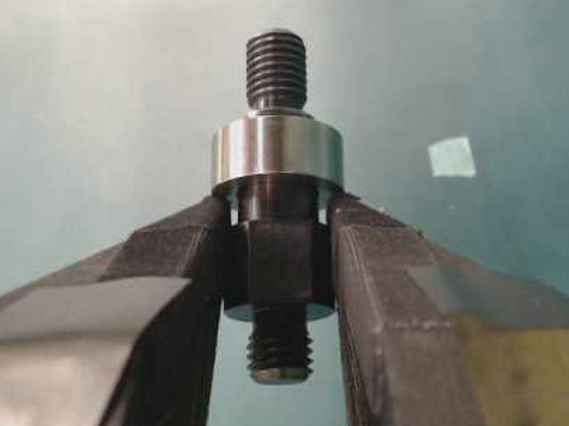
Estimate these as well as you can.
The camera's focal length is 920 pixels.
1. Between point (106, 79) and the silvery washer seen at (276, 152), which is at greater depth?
Point (106, 79).
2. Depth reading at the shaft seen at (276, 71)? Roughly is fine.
0.16m.
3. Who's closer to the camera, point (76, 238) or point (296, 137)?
Point (296, 137).
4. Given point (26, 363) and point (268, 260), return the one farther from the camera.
Point (268, 260).
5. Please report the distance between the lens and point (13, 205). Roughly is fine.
0.24m.
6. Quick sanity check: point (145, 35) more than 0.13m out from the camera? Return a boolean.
True
